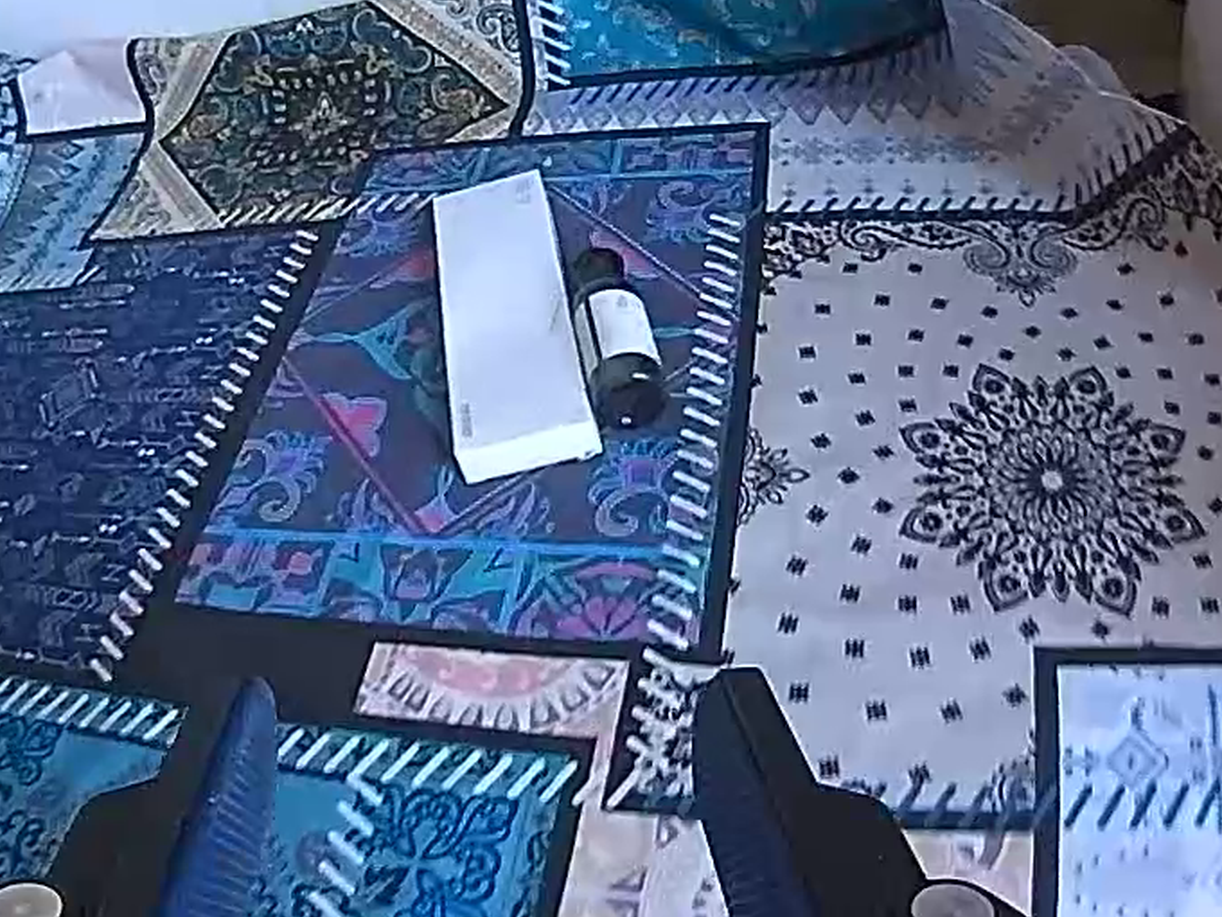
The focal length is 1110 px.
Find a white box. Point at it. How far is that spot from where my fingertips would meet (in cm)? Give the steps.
Where the fingertips would meet: at (484, 733), depth ≈ 12.9 cm
White box: at (520, 410), depth ≈ 39.1 cm
Forward = object depth − fingertip depth = 39.1 − 12.9 = 26.2 cm
Right of the fingertips ≈ 1.5 cm
Down from the fingertips ≈ -4.2 cm
Straight-line distance = √(forward² + right² + down²) = √(26.2² + 1.5² + (-4.2)²) = 26.6 cm
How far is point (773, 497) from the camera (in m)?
0.355
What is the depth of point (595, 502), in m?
0.377
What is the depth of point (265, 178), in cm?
57.4
